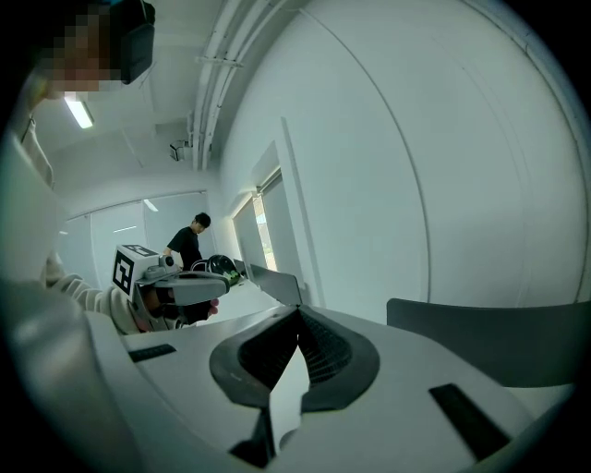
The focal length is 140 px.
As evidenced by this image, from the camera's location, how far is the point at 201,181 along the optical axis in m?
2.231

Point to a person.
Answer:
(189,243)

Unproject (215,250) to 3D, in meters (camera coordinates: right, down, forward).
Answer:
(-1.528, 0.223, 2.315)

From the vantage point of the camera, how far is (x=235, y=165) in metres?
1.538

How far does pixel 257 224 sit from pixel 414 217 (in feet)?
4.861

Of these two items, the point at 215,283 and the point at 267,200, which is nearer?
the point at 215,283

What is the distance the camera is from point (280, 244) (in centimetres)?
126.5

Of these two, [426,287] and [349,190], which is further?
[349,190]

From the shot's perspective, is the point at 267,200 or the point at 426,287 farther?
the point at 267,200

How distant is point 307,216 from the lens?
72.8 centimetres

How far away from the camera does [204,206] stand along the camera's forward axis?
88.89 inches

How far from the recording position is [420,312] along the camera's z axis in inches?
10.78

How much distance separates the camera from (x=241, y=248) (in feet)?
7.328

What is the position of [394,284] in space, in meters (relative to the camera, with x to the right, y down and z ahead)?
(0.332, 0.159, 0.422)

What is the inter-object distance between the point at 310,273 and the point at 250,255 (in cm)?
139.1

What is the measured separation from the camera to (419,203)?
12.94 inches

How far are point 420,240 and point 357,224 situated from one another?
0.740ft

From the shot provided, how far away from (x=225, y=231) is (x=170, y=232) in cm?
98.8
